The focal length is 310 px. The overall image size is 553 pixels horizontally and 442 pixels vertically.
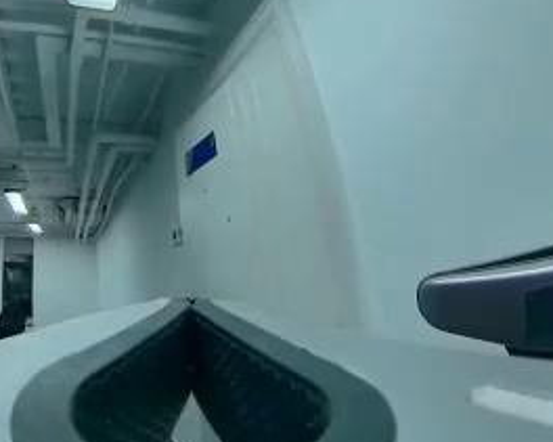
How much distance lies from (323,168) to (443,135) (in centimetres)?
31.5

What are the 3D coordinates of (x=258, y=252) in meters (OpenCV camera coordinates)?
(-0.056, 0.103, 1.055)

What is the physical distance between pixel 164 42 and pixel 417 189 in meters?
1.244

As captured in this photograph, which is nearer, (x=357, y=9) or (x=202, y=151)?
(x=357, y=9)

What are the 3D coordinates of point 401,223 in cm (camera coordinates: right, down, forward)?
(25.6, 0.9, 67.1)

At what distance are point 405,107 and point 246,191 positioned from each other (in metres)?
0.607

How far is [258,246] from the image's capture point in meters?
1.053

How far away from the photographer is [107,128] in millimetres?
1874

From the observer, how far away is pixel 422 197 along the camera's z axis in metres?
0.628

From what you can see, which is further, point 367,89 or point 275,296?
point 275,296

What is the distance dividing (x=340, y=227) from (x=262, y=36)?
0.676 metres

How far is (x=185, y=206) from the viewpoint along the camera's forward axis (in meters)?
1.480

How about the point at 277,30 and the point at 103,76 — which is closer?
the point at 277,30

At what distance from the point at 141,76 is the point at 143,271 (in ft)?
5.168

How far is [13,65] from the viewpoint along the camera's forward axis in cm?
129.4

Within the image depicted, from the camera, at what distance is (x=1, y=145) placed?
5.812 feet

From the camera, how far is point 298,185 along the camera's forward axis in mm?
902

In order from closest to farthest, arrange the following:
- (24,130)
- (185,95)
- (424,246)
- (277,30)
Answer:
(424,246) < (277,30) < (185,95) < (24,130)

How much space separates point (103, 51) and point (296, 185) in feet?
3.568

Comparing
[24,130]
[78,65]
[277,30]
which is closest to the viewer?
[277,30]

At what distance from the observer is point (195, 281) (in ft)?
4.657

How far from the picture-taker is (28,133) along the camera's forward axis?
1906 millimetres

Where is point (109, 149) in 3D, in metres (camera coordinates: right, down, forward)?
(-1.222, -0.504, 2.069)
